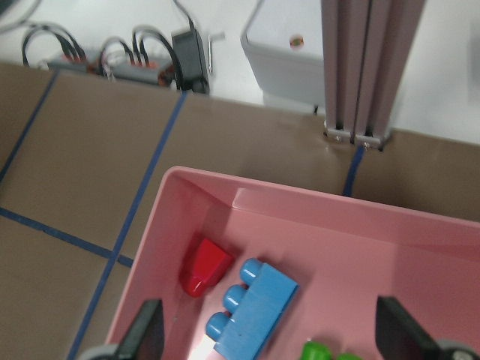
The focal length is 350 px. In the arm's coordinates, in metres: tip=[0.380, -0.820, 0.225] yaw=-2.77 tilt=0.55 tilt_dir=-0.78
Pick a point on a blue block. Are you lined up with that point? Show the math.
Blue block: pixel (257, 307)
Going straight down, the gripper lands at: (307, 317)
Offset right in the picture ≈ -0.044 m
Offset up in the picture ≈ 0.010 m
Picture right, in the arm's axes = (cos(yaw), sin(yaw)) = (cos(-2.77), sin(-2.77)) = (-0.932, -0.363)
Picture up, in the arm's axes = (-sin(yaw), cos(yaw)) = (0.363, -0.932)
Move = offset right × picture right + offset up × picture up = -0.044 × (-0.932, -0.363) + 0.010 × (0.363, -0.932) = (0.045, 0.007) m
Target = tip + move = (0.380, -0.820) + (0.045, 0.007) = (0.425, -0.813) m
Distance to move = √(0.045² + 0.007²) = 0.046 m
Lined up (within 0.02 m)? 0.046 ≥ 0.02, so no
